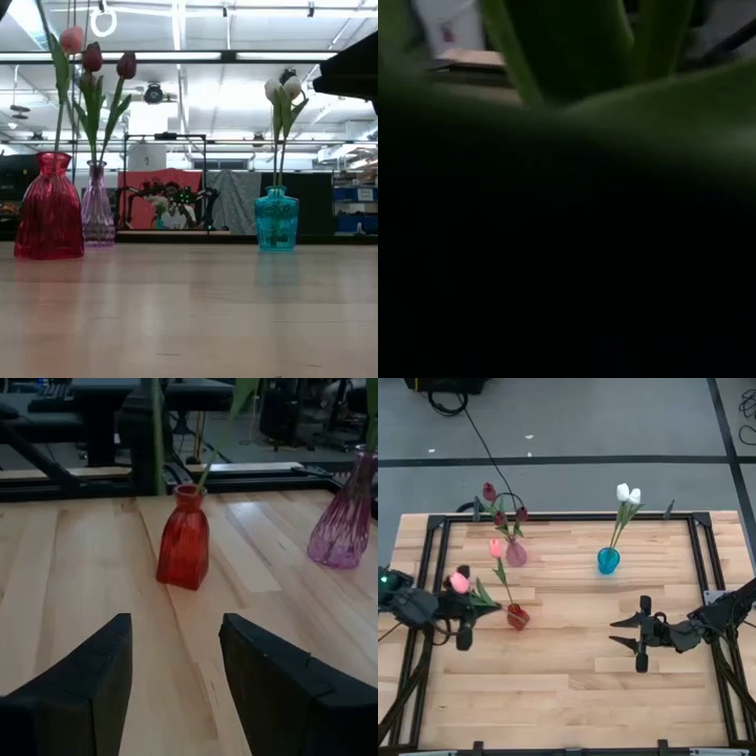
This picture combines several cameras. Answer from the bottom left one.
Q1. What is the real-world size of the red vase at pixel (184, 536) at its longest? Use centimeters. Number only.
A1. 11.5

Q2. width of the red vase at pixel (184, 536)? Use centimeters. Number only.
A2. 5.2

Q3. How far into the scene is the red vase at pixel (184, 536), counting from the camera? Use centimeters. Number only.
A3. 37.2

